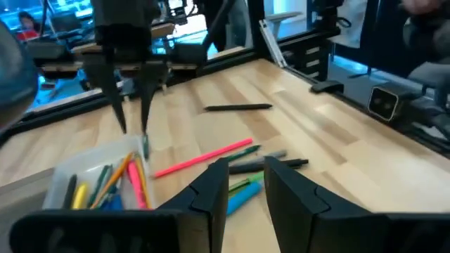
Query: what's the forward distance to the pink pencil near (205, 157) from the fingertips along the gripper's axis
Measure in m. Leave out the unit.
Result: 0.230
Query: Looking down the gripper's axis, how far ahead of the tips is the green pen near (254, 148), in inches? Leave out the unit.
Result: 9.1
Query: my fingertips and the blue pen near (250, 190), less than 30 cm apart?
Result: Yes.
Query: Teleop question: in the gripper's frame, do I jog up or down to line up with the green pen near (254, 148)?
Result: down
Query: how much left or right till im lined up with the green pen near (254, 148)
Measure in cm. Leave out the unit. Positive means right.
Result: 3.2
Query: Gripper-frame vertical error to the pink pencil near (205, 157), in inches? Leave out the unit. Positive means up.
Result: -4.4
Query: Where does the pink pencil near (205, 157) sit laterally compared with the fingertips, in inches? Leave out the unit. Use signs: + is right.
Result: -1.7
